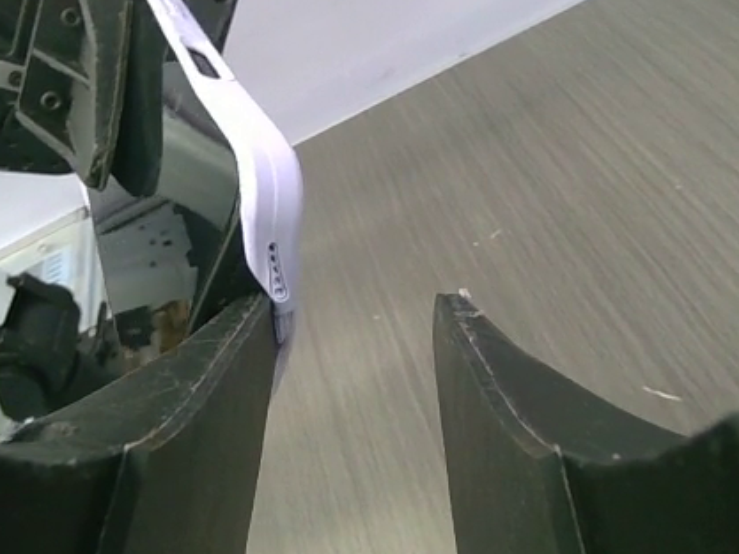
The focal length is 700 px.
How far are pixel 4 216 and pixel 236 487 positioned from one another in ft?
2.67

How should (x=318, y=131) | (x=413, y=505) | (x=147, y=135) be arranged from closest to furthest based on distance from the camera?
(x=147, y=135), (x=413, y=505), (x=318, y=131)

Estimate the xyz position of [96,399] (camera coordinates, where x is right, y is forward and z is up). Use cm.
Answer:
(-3.4, 8.8, -1.5)

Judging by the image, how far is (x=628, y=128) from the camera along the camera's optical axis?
0.58 metres

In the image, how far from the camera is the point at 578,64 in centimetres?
64.6

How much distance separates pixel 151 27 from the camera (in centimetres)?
19.7

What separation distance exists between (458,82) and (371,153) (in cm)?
11.9

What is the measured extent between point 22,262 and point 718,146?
0.74m

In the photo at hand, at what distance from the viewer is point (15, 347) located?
20.12 inches

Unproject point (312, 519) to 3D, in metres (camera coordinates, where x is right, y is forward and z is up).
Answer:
(-0.039, 0.482, -0.163)

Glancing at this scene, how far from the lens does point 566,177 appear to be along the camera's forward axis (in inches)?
22.47

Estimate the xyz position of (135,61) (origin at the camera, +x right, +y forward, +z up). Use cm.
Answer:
(-6.8, 19.6, 6.3)

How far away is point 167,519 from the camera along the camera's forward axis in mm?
76

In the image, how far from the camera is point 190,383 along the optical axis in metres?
0.09

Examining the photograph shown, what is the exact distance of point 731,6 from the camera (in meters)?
0.62

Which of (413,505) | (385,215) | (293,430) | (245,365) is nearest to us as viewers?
(245,365)

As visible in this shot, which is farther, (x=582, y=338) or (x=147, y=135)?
(x=582, y=338)

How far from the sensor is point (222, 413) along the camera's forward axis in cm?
10.2

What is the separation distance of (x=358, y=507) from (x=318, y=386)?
0.341ft

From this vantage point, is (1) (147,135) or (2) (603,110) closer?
(1) (147,135)

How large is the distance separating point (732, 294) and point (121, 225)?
0.41 m

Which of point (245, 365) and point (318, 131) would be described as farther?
point (318, 131)
